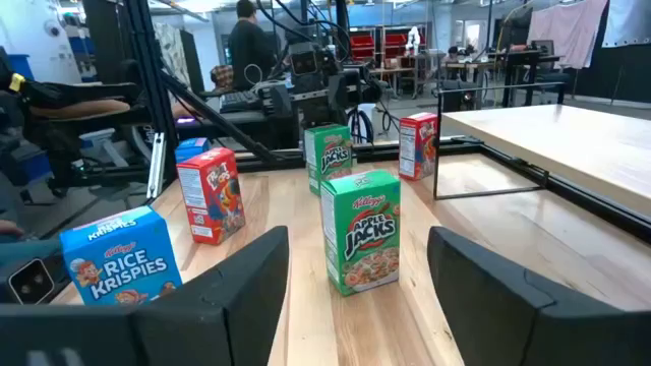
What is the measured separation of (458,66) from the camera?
379.1 cm

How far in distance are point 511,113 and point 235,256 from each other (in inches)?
19.78

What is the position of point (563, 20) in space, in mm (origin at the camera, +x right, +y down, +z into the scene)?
(2371, -1682, 3320)

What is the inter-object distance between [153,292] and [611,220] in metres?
0.589

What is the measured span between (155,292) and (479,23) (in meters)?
4.649

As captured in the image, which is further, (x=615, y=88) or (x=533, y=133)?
(x=615, y=88)

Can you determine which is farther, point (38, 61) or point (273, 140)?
point (38, 61)

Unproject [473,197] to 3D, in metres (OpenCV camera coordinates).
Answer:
(0.246, 0.020, 0.563)

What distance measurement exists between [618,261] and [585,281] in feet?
0.234

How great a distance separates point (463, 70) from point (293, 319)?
4392mm

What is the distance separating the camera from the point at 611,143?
309 millimetres

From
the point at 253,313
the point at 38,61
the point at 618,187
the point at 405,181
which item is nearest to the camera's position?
the point at 253,313

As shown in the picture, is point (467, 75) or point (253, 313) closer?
point (253, 313)

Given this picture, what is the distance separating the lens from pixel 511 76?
11.326ft

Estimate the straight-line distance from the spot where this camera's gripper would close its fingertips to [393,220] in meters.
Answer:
0.239

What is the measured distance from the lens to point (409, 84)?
4239 mm

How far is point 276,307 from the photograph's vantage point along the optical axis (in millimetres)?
89

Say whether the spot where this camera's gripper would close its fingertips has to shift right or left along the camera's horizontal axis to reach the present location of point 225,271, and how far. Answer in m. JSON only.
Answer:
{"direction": "left", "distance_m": 0.033}

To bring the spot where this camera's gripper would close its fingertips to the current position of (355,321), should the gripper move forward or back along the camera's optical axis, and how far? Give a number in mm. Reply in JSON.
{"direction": "forward", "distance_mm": 204}

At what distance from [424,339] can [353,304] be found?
7.6cm

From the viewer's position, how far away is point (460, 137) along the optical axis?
85.7 cm

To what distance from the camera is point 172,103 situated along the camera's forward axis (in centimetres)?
75.7

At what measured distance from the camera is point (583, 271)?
0.367 metres

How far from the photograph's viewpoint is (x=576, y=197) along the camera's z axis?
53.1 centimetres

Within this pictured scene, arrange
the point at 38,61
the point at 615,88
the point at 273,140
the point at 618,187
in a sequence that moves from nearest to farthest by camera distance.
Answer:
the point at 618,187 → the point at 273,140 → the point at 38,61 → the point at 615,88

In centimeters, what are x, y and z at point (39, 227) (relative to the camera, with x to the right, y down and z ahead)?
(-156.1, 22.2, 174.8)

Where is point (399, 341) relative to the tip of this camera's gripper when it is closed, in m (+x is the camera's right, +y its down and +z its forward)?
(0.051, 0.119, 0.181)
